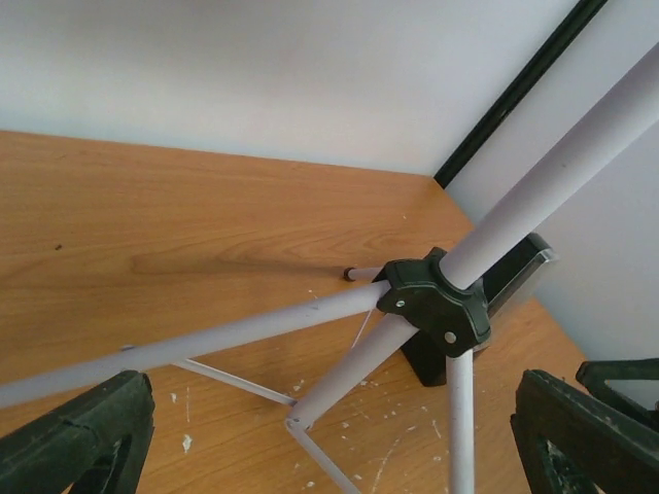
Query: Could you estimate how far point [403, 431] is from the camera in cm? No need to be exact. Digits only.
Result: 42
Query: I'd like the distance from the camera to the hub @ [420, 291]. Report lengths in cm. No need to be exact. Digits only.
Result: 19
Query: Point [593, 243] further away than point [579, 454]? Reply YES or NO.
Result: YES.
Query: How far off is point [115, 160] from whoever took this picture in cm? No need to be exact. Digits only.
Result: 48
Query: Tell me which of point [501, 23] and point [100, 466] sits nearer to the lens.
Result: point [100, 466]
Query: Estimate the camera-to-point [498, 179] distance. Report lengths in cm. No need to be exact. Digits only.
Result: 86
